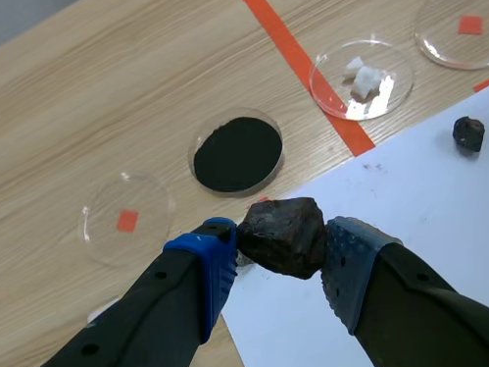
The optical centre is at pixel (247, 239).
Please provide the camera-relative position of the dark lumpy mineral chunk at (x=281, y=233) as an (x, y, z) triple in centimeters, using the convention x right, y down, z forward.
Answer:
(1.2, -0.2, 13.4)
